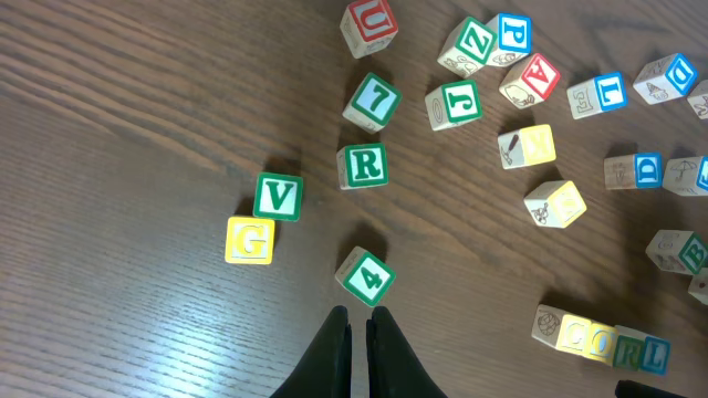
- What's the grasp width for the yellow-faced cube near (251, 231)? No need to be exact. Reply in plain English.
- roughly 3 cm
- How far does the yellow-faced cube near (251, 231) sit from the green-framed cube near (279, 187)? No need to be exact. Reply in plain English.
- 3 cm or so.
- distance from camera to the green-framed cube near (279, 187)? No need to be exact. Reply in plain English.
- About 24 cm from the camera.
- Check whether the width of the green-framed cube near (279, 187) is under 5 cm. Yes or no?
- Yes
- Quick one: depth of the yellow-faced cube near (251, 231)? No need to be exact. Reply in plain English.
- 24 cm.
